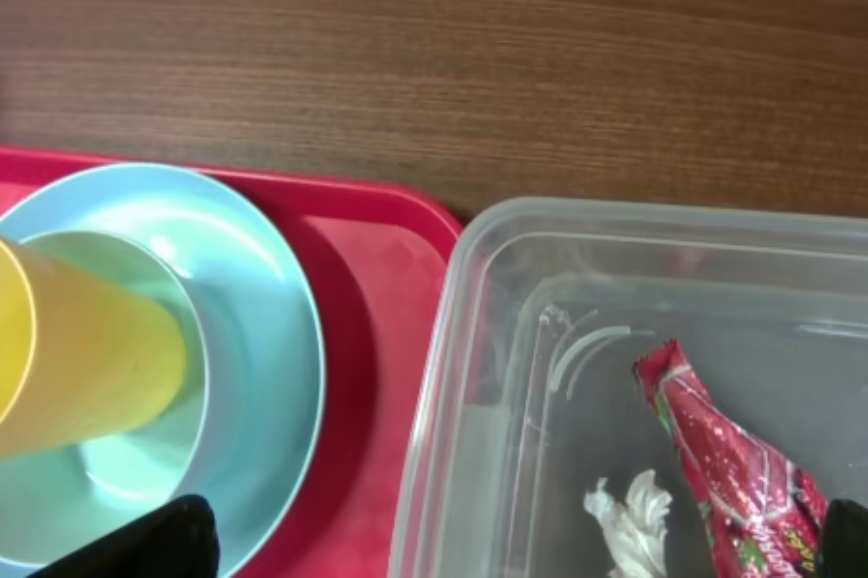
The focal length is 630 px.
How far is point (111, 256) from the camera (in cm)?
23.8
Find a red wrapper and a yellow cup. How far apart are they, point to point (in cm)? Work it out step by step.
Red wrapper: at (760, 499), depth: about 20.9 cm
Yellow cup: at (43, 354), depth: about 17.9 cm
Difference across the image: about 22.4 cm
Depth difference = 20.9 - 17.9 = 3.0 cm
Total distance = sqrt(difference across the image^2 + depth difference^2) = sqrt(22.4^2 + 3.0^2) = 22.6 cm
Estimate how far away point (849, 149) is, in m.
0.245
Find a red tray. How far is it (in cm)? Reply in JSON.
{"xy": [370, 232], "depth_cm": 26.5}
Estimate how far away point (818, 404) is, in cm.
22.9
